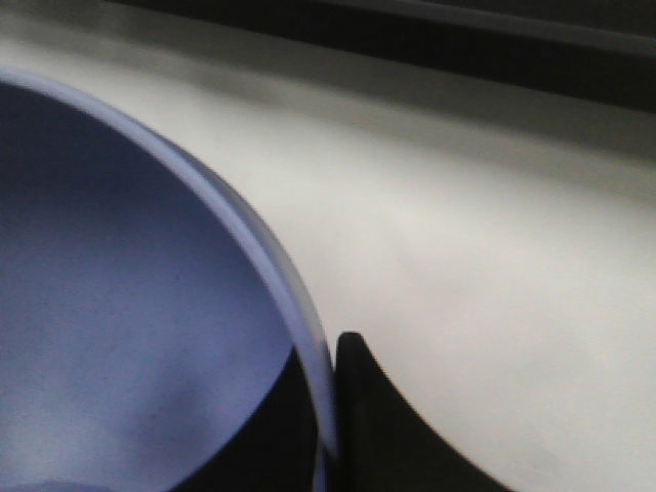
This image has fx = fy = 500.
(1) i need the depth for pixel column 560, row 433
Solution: 32.7 centimetres
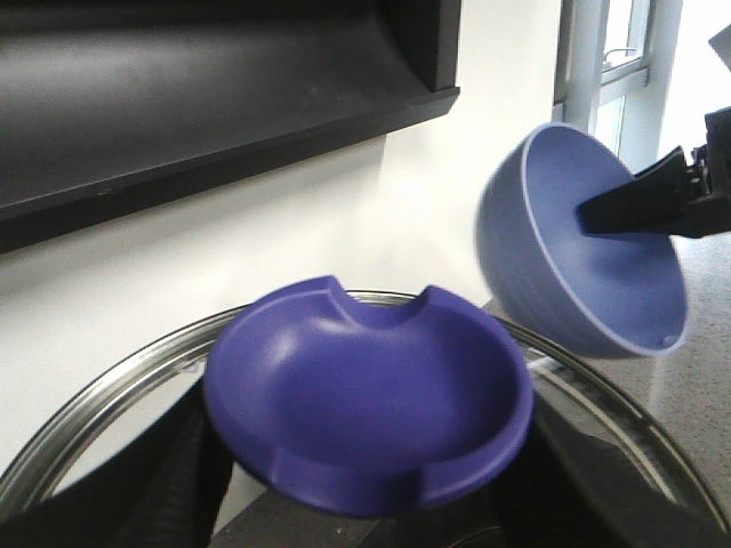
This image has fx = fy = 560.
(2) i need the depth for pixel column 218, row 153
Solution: 31.3 centimetres
